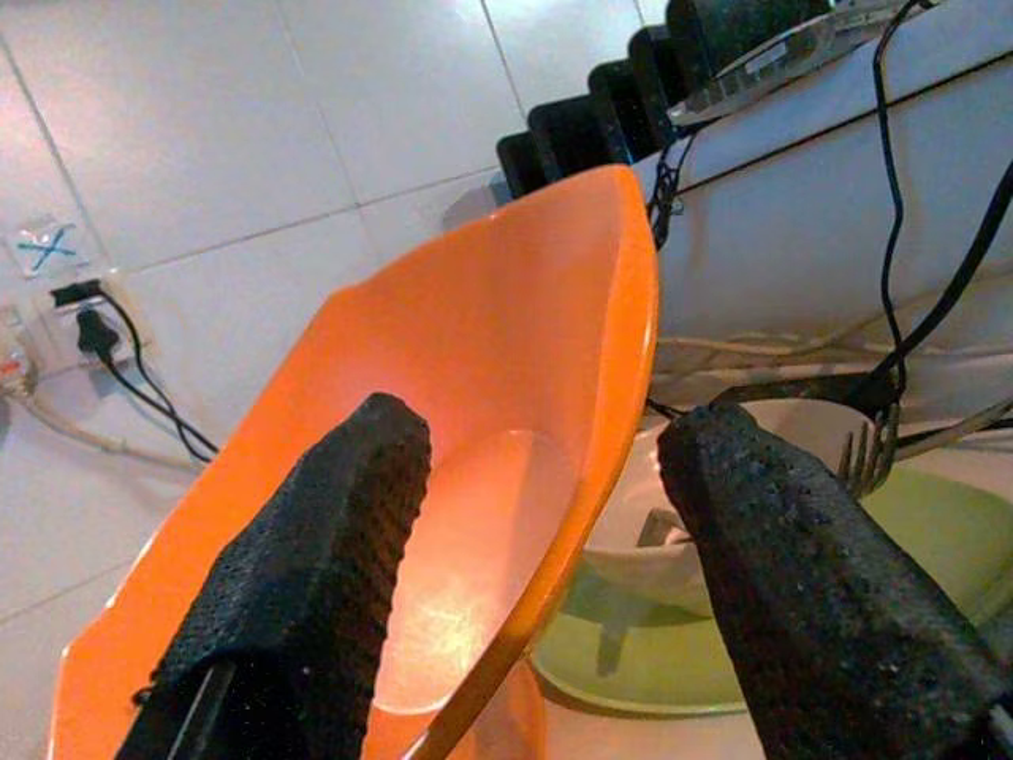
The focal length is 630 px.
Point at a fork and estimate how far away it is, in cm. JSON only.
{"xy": [863, 471], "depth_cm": 21.7}
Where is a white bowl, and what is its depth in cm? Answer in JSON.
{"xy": [662, 573], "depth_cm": 26.6}
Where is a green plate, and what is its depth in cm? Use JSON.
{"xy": [618, 649], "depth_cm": 30.5}
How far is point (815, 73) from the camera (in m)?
0.387
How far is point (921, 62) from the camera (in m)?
0.341
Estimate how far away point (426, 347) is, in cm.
23.2
